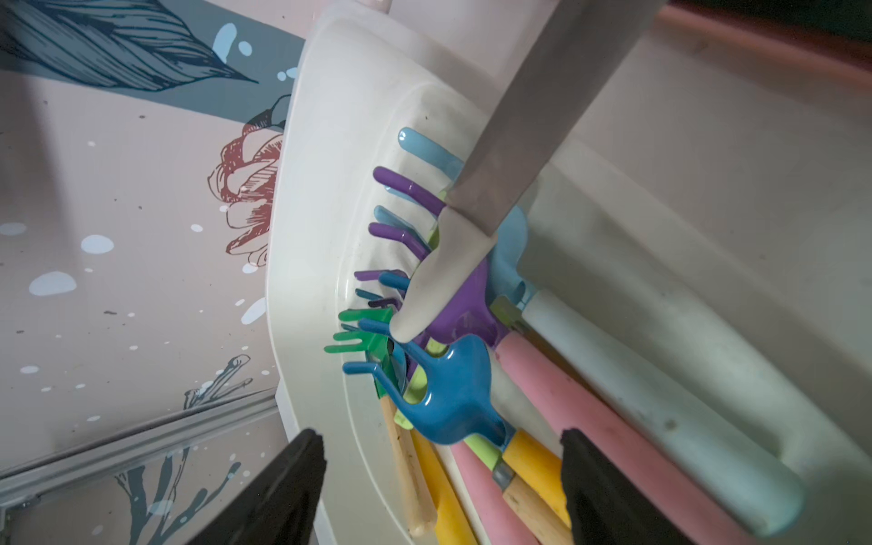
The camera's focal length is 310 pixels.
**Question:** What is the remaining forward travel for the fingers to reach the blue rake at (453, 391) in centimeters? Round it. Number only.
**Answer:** 6

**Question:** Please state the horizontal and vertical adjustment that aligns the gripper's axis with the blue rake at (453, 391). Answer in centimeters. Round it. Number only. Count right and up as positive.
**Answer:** (1, -4)

